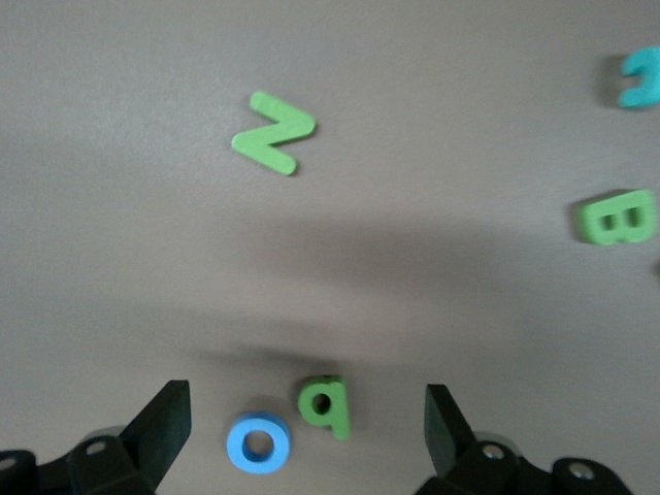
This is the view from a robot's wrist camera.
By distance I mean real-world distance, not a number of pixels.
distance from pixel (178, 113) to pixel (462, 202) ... 14.7 cm
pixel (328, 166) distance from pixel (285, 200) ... 2.7 cm
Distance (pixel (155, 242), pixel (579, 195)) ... 21.7 cm
